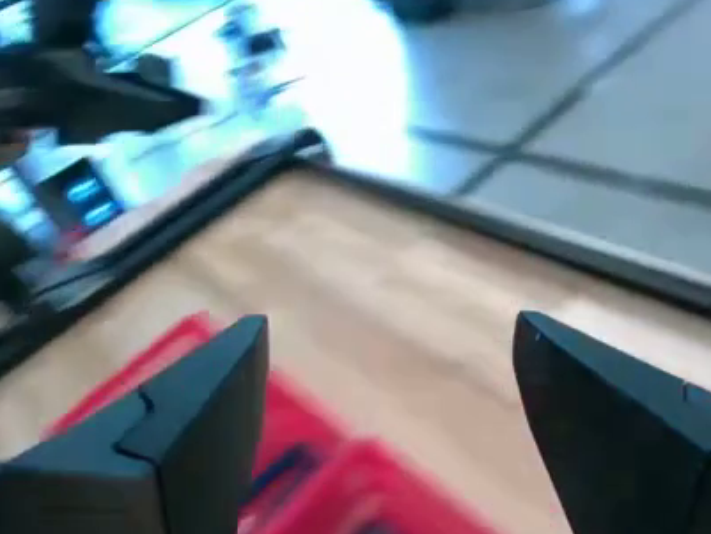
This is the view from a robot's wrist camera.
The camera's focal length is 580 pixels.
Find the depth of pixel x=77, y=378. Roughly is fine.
approx. 61 cm
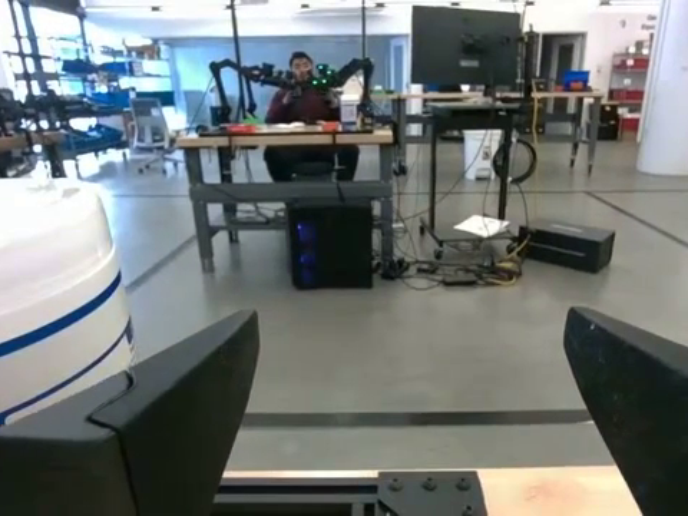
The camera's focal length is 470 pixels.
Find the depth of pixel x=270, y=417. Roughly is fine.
approx. 171 cm
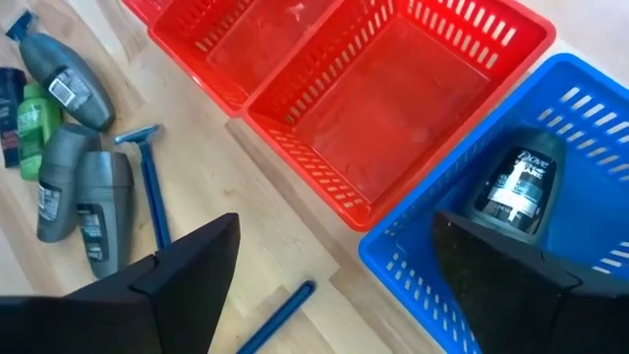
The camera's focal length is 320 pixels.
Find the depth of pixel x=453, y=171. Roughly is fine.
approx. 19 cm
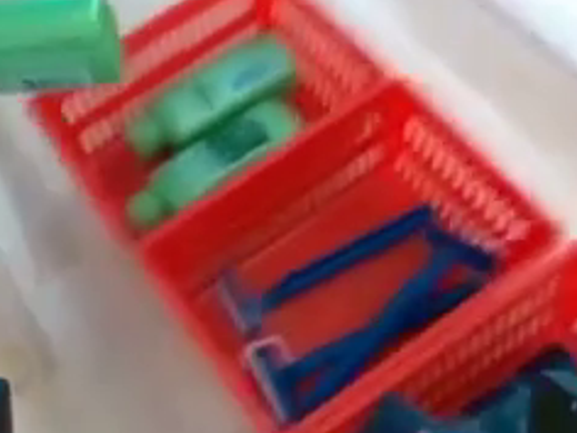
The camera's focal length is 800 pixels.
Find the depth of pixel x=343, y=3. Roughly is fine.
approx. 50 cm
